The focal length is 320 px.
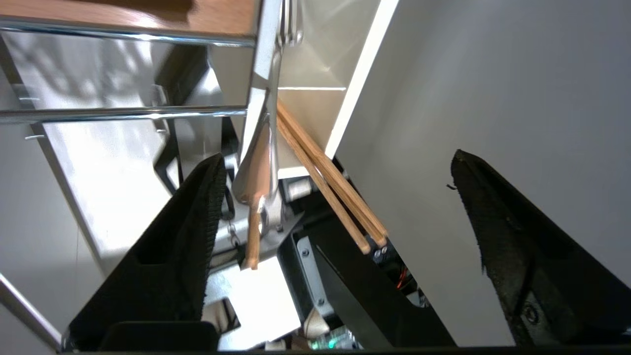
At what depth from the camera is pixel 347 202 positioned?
0.248m
